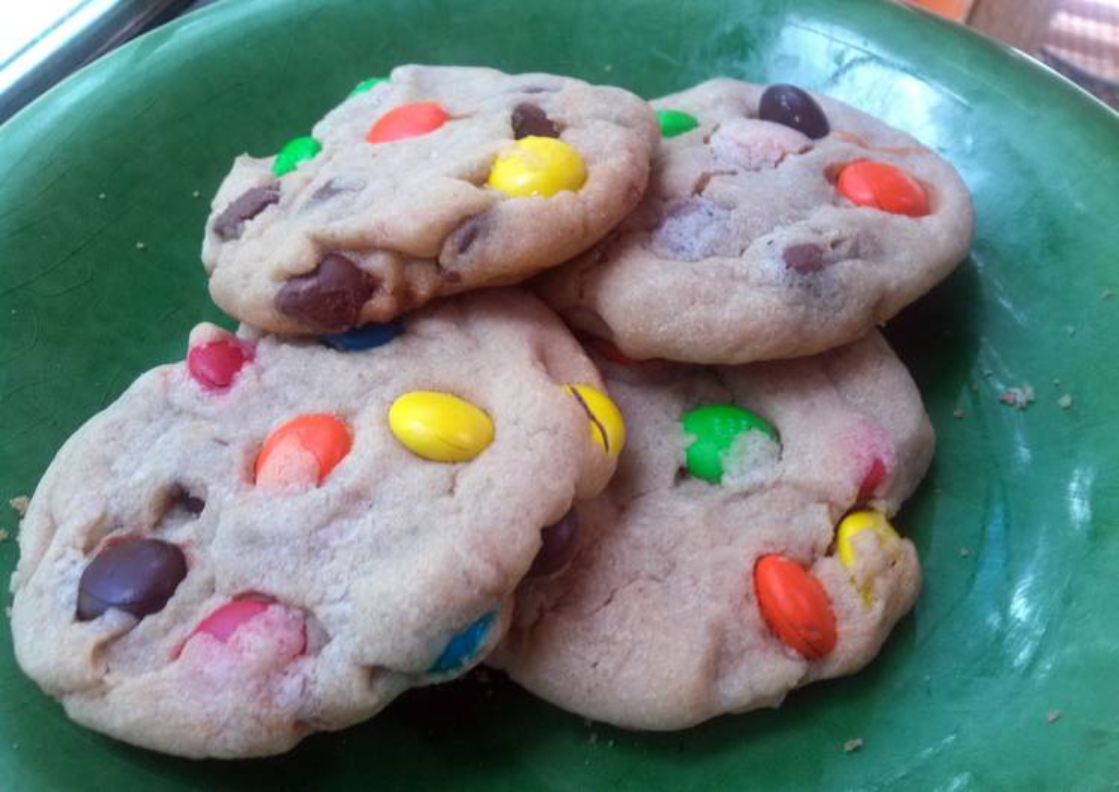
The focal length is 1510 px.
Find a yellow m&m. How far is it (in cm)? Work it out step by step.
Position in the image: (440, 426)
Endpoints: (389, 413), (492, 439)
Span in pixels = √((492 − 389)² + (439 − 413)²) = 106 px
True span ≈ 1.3 cm
Depth = focal length × true span / span in pixels = 1510 × 1.3 / 106 = 18.5 cm
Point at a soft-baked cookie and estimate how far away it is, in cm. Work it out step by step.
Position in the image: (303, 523)
Endpoints: (21, 666), (598, 380)
Span in pixels = √((598 − 21)² + (666 − 380)²) = 644 px
True span ≈ 7.6 cm
Depth = focal length × true span / span in pixels = 1510 × 7.6 / 644 = 17.8 cm
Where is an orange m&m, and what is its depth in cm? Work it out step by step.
Position in the image: (794, 606)
Endpoints: (763, 556), (827, 654)
Span in pixels = √((827 − 763)² + (654 − 556)²) = 117 px
True span ≈ 1.5 cm
Depth = focal length × true span / span in pixels = 1510 × 1.5 / 117 = 19.4 cm
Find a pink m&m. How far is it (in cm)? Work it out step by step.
Position in the image: (248, 614)
Endpoints: (200, 621), (306, 627)
Span in pixels = √((306 − 200)² + (627 − 621)²) = 106 px
True span ≈ 1.2 cm
Depth = focal length × true span / span in pixels = 1510 × 1.2 / 106 = 17.1 cm
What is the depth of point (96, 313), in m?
0.23
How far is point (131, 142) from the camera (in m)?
0.24
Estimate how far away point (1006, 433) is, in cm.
22.2
